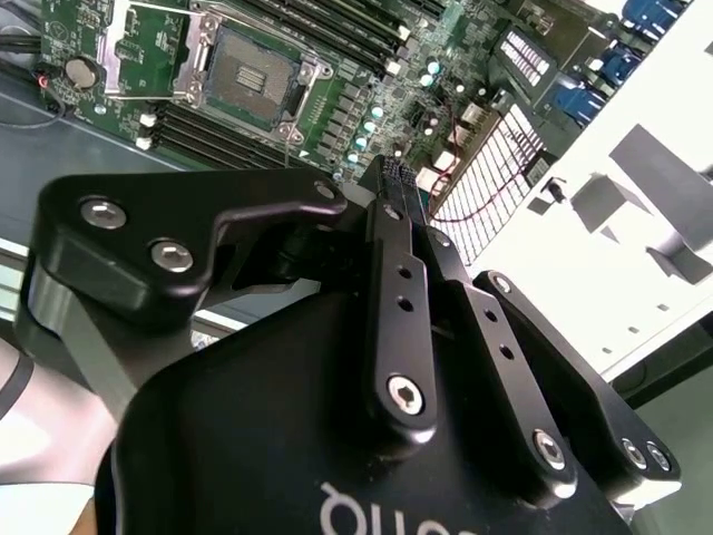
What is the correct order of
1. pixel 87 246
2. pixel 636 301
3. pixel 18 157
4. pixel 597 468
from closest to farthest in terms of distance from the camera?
pixel 87 246 < pixel 597 468 < pixel 18 157 < pixel 636 301

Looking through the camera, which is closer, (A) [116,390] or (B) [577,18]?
(A) [116,390]

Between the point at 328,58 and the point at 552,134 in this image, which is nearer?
the point at 552,134

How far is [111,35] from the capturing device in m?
0.253

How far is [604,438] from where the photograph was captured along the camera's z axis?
91mm

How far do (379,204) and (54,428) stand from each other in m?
0.417

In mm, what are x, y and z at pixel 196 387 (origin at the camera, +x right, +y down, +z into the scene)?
(-22, 17, 62)

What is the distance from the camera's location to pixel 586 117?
0.655 feet

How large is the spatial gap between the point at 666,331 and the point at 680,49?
0.429 meters

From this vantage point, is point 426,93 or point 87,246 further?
point 426,93

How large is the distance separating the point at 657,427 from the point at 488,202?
2058 millimetres

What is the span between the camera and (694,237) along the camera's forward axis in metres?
0.252

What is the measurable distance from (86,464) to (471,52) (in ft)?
1.574

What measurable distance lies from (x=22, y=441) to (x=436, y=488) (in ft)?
1.480

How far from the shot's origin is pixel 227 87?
321 millimetres

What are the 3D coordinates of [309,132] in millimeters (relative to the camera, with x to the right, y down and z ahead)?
(-34, -103, 340)

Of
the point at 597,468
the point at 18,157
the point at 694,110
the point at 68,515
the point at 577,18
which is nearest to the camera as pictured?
the point at 597,468

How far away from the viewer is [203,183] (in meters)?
0.095

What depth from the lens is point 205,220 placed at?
86mm

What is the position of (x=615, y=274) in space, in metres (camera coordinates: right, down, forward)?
(0.263, 0.009, 0.440)

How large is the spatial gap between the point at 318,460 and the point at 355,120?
30.3 centimetres

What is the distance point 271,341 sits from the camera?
0.249ft

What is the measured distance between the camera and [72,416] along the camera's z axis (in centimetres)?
40.0
